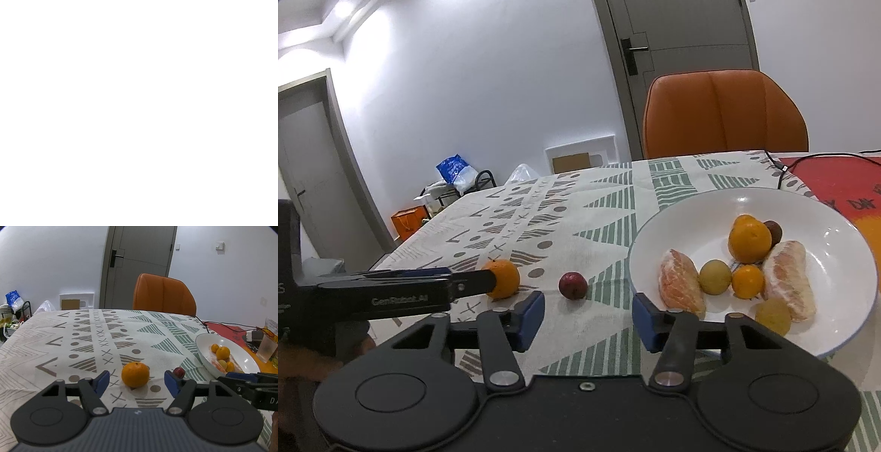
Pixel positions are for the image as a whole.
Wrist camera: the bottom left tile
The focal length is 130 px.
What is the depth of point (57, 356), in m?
0.21
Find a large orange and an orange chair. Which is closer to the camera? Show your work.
Large orange: pixel (135, 374), depth ≈ 18.1 cm
Orange chair: pixel (163, 295), depth ≈ 78.1 cm
Compare the depths: 18.1 < 78.1
Closer to the camera: large orange
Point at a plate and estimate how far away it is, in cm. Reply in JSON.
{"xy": [207, 341], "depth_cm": 31.5}
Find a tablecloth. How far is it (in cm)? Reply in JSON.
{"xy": [87, 339], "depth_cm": 27.4}
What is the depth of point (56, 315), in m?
0.36
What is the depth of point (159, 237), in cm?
126.1
